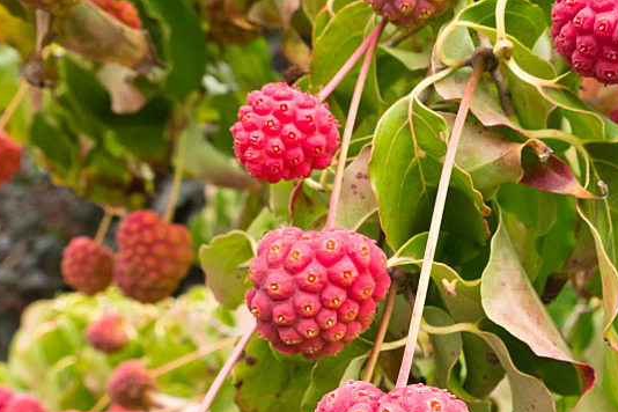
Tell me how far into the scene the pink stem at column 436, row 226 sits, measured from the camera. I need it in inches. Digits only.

7

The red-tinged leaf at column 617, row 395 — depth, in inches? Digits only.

8

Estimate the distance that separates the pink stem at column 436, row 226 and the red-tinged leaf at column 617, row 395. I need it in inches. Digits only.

2

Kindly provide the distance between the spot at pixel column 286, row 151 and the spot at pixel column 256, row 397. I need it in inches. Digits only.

2

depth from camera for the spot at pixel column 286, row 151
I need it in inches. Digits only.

7

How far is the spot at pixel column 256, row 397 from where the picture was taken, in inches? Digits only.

9

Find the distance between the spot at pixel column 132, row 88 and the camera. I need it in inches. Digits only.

12

